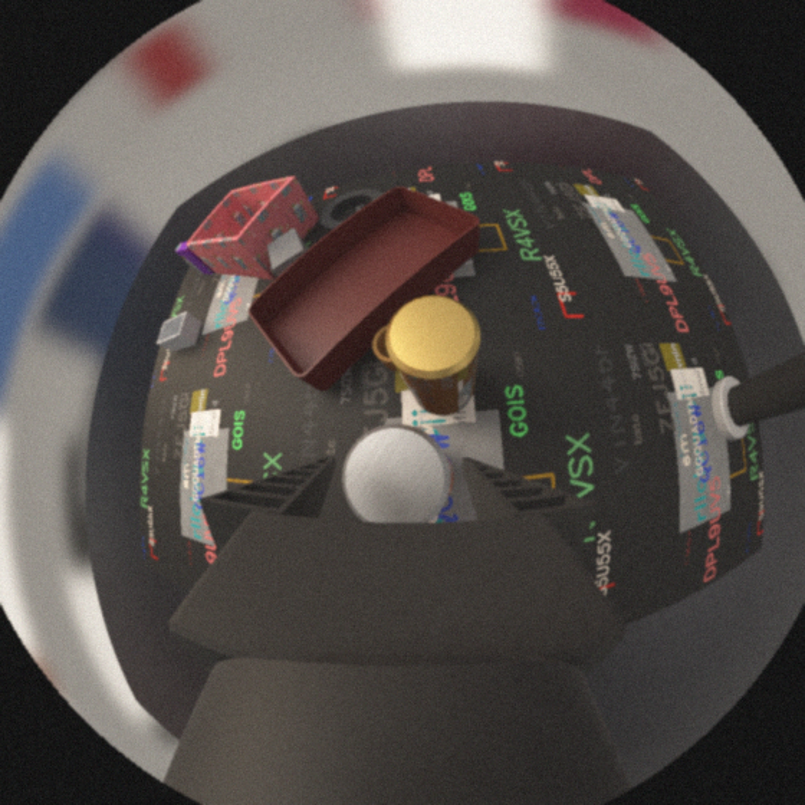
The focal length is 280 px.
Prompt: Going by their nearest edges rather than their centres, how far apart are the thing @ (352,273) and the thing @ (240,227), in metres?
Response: 0.079 metres.

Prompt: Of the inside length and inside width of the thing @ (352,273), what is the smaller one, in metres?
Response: 0.155 metres.

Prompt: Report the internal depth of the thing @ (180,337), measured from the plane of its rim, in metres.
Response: 0.042 metres.

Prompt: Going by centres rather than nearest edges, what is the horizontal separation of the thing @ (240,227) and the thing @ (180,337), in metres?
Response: 0.238 metres.

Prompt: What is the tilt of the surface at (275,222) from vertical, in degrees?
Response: 0°.

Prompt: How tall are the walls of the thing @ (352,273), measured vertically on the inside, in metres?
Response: 0.051 metres.

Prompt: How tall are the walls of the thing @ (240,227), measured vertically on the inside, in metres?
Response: 0.099 metres.

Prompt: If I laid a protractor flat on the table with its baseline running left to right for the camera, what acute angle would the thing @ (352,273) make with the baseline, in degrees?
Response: 44°.

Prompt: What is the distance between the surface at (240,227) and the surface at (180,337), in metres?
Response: 0.273 metres.

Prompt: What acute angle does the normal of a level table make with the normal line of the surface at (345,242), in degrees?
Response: 89°.

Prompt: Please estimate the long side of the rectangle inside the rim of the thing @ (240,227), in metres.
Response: 0.183 metres.

